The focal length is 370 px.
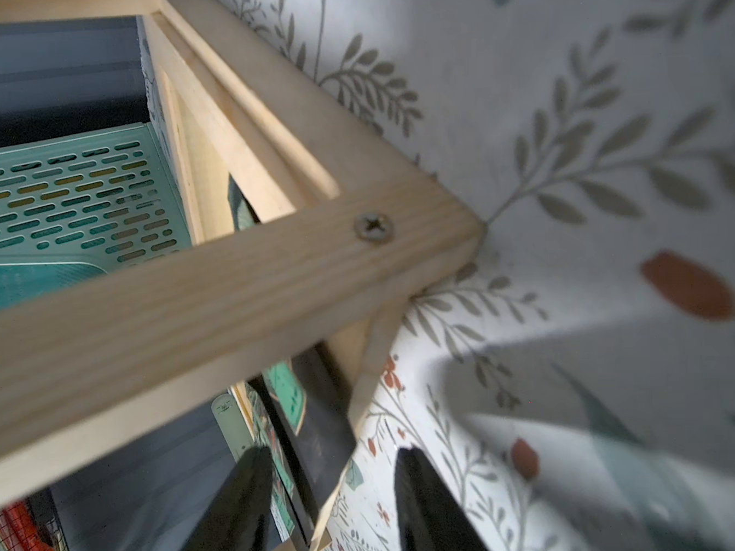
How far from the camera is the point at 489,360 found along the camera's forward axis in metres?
0.09

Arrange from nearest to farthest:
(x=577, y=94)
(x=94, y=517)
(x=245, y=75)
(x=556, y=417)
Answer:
(x=577, y=94) < (x=556, y=417) < (x=245, y=75) < (x=94, y=517)

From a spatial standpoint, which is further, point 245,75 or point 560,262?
point 245,75

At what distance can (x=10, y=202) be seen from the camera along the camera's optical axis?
33.6cm

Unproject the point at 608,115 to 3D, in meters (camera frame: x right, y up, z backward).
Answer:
(0.032, 0.020, -0.052)

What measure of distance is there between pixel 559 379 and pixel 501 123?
0.148 ft

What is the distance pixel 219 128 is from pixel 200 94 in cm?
1.7

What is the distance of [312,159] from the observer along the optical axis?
0.254 ft

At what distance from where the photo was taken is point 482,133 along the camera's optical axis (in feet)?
0.22

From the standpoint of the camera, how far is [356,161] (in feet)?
0.26

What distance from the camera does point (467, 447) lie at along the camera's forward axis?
0.10m

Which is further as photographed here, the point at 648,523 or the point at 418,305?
the point at 418,305

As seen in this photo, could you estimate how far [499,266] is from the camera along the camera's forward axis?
7.5cm

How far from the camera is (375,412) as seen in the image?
0.15 m

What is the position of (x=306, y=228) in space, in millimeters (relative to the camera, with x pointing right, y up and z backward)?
(-11, 8, -62)

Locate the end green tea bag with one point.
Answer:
(285, 395)

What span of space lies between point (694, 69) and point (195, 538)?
9.6 cm

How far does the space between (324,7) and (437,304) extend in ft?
0.24
